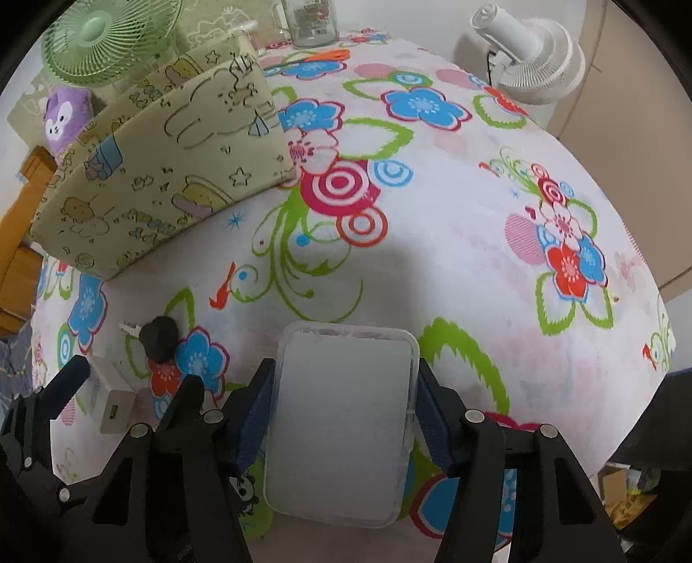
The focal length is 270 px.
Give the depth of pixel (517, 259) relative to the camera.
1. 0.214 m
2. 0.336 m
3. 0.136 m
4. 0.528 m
3
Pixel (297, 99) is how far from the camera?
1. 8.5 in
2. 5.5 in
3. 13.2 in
1
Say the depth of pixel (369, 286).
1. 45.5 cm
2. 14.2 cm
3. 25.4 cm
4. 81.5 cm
2
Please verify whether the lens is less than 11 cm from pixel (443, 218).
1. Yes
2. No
2
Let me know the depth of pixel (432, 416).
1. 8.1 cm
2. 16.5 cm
1
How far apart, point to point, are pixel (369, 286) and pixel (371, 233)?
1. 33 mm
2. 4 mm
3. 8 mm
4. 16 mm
1
